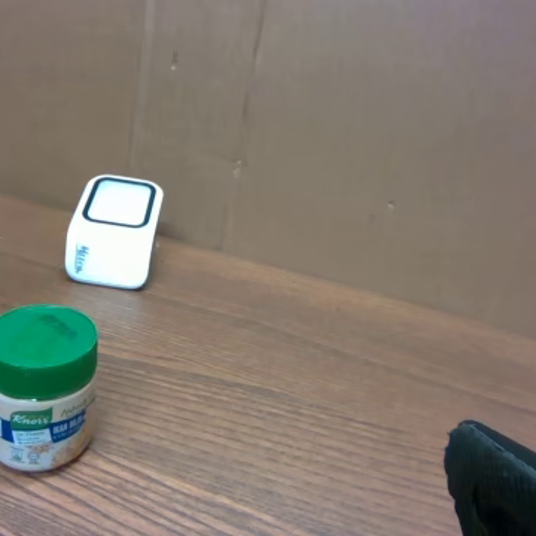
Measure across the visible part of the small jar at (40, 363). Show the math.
Physical size ~ 9.8 cm
Edge pixels: (40, 305), (40, 469)
Size in the image = 469 - 305 = 164 px
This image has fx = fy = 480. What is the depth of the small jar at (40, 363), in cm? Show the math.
Depth = focal length * physical size / size in the image = 480 * 9.8 / 164 = 28.7 cm
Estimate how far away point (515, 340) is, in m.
0.564
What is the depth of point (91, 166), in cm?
67.9
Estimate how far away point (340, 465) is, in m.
0.345
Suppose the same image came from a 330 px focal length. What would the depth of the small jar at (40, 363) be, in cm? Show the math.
Depth = focal length * physical size / size in the image = 330 * 9.8 / 164 = 19.7 cm
